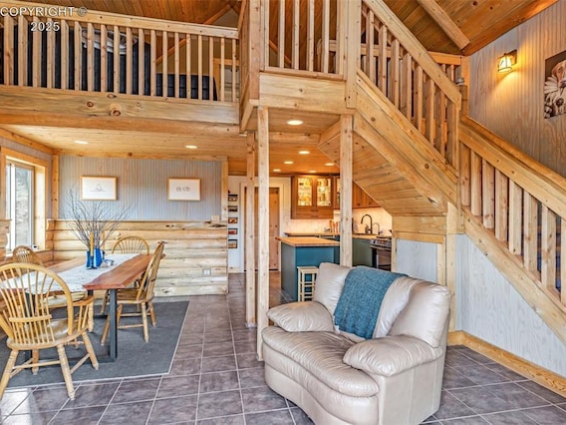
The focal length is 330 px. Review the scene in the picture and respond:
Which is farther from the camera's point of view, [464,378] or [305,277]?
[305,277]

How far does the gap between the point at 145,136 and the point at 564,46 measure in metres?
4.72

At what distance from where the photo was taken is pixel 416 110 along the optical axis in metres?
3.40

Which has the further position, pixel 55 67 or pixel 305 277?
pixel 305 277

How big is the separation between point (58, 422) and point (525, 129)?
5111 mm

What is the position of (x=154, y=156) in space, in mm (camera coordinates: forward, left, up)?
(5447, 2117, 930)

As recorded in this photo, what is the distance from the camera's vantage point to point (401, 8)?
494 centimetres

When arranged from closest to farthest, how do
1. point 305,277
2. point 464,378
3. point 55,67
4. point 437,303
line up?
point 437,303, point 464,378, point 55,67, point 305,277

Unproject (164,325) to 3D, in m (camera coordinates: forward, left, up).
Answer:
(3.97, 1.42, -1.36)

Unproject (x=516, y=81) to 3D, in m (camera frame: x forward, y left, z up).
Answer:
(3.94, -2.77, 1.56)

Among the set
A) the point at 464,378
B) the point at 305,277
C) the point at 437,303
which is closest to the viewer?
the point at 437,303

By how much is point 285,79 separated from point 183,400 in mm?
2725

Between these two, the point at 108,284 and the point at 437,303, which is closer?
the point at 437,303

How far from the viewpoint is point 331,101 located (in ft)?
10.1

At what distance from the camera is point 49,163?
16.8ft

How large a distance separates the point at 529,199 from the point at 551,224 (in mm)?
272

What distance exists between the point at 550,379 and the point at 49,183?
6.50 meters

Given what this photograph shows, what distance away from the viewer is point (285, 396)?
91.1 inches

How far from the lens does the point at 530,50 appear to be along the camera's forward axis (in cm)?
376

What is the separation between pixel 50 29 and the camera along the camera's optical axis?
11.2 ft

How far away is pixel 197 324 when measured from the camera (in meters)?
4.02

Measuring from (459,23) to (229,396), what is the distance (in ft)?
17.5

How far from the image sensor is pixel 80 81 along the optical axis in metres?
3.48
